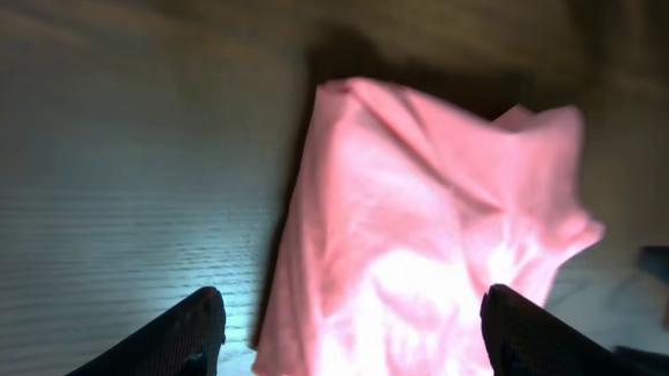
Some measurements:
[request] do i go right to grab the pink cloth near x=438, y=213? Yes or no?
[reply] yes
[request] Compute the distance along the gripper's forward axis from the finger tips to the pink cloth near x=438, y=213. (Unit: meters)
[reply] 0.103 meters
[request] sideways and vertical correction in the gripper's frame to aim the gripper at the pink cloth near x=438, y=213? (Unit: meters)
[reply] right: 0.046 meters and down: 0.038 meters
